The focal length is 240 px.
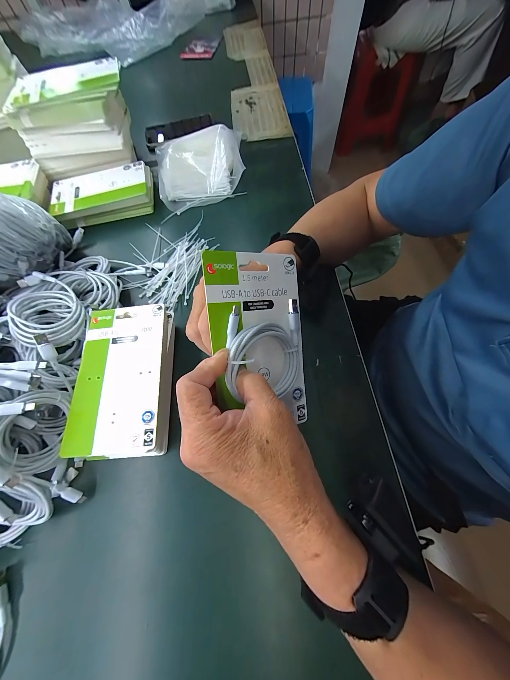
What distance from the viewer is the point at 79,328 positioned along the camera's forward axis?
322mm

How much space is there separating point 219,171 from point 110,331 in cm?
36.6

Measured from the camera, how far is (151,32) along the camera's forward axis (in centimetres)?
67.2

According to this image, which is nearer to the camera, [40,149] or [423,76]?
[40,149]

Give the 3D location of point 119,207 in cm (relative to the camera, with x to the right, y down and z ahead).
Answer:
(-25.4, -24.9, 44.2)

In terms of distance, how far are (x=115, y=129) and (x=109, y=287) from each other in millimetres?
311

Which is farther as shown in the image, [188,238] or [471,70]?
[471,70]

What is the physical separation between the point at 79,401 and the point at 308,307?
12.28 inches

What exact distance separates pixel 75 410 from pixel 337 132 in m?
1.613

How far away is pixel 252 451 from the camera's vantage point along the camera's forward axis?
15.5cm

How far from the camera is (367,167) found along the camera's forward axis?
1.484 meters

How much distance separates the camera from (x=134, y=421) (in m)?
0.260

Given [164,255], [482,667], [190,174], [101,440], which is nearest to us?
[482,667]

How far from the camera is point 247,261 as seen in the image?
22.0cm

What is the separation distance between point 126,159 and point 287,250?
1.408 feet

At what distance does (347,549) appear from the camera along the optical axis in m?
0.148

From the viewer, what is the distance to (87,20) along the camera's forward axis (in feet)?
2.793

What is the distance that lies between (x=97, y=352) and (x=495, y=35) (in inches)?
73.70

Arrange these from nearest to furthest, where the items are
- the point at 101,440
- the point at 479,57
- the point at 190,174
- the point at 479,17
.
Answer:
the point at 101,440 → the point at 190,174 → the point at 479,17 → the point at 479,57

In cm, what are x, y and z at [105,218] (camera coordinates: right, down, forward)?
(-29.0, -23.6, 45.6)

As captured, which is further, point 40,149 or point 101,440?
point 40,149

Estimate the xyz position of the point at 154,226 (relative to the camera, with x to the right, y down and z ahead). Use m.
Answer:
(-0.193, -0.219, 0.451)

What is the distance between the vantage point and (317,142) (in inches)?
46.70
